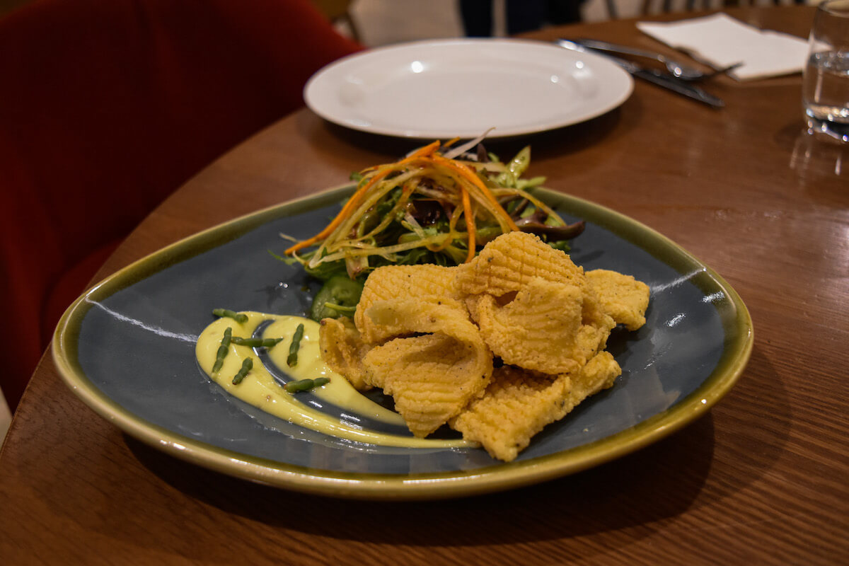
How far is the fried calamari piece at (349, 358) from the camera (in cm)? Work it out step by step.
Opposite edges: (349, 318), (349, 382)
Actual size ≈ 3.4 cm
Size in pixels = 382 − 318 = 64 px
Focal length ≈ 1000 px
Depth = focal length × actual size / size in pixels = 1000 × 3.4 / 64 = 53.1 cm
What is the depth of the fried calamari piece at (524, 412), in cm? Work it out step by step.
Opposite edges: (480, 445), (605, 351)
Actual size ≈ 6.6 cm
Size in pixels = √((605 − 480)² + (445 − 351)²) = 156 px
Depth = focal length × actual size / size in pixels = 1000 × 6.6 / 156 = 42.3 cm
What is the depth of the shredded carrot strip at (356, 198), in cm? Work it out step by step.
Opposite edges: (286, 254), (437, 142)
Actual size ≈ 11.1 cm
Size in pixels = √((437 − 286)² + (254 − 142)²) = 188 px
Depth = focal length × actual size / size in pixels = 1000 × 11.1 / 188 = 59.0 cm
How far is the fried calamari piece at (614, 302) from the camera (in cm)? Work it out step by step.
Opposite edges: (585, 273), (648, 306)
Actual size ≈ 3.6 cm
Size in pixels = √((648 − 585)² + (306 − 273)²) = 71 px
Depth = focal length × actual size / size in pixels = 1000 × 3.6 / 71 = 50.7 cm
